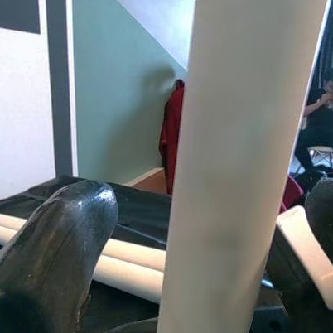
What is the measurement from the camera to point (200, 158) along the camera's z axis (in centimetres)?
7.8

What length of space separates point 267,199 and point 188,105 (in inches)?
1.21

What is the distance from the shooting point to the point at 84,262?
0.264 ft

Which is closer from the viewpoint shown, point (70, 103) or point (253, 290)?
point (253, 290)

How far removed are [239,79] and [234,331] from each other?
0.071 m

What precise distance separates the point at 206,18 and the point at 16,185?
848mm

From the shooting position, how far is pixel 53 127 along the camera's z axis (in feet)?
3.083

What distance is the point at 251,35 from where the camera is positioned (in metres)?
0.070

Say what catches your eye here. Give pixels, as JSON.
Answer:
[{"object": "person", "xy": [329, 126]}]

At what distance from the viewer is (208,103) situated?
0.075 meters

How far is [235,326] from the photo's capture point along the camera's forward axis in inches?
3.75

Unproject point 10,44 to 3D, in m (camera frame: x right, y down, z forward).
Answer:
(-0.350, -0.275, 0.765)

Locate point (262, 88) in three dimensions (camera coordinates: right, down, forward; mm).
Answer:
(21, -17, 72)

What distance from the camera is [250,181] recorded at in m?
0.080

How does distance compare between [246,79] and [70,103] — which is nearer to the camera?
[246,79]

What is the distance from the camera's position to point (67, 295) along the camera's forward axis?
0.070 metres

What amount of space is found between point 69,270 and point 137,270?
0.369m

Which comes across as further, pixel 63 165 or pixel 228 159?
pixel 63 165
